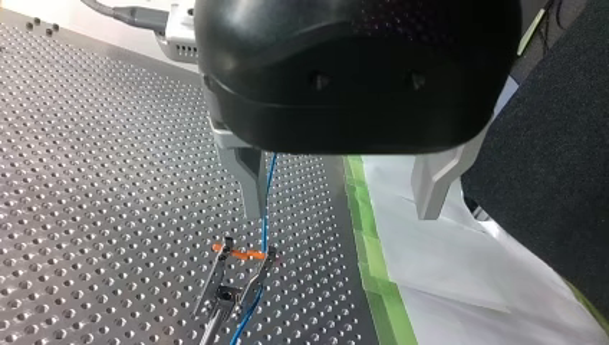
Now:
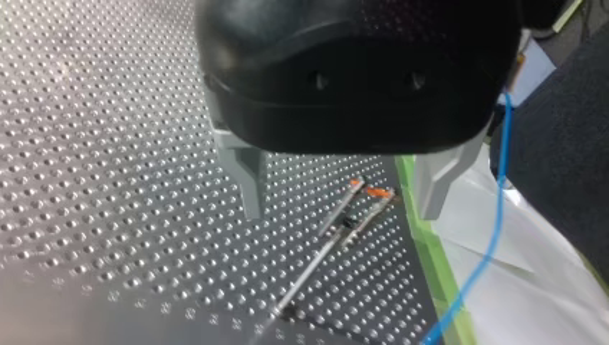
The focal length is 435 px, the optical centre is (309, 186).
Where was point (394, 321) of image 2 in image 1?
out of view
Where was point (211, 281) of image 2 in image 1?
out of view
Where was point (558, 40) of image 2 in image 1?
[521, 62]
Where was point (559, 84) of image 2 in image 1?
[520, 105]
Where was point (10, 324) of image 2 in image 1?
out of view
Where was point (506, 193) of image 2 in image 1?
[482, 225]
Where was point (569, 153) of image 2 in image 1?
[541, 176]
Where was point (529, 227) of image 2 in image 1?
[509, 261]
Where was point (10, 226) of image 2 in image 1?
out of view
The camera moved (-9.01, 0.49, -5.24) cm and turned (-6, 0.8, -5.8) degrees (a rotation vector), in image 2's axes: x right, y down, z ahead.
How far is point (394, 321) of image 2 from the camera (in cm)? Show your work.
In image 1: out of view, so can't triangulate
Estimated depth ≈ 45.9 cm
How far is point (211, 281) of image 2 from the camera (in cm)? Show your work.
In image 1: out of view, so can't triangulate
Estimated depth ≈ 39.0 cm
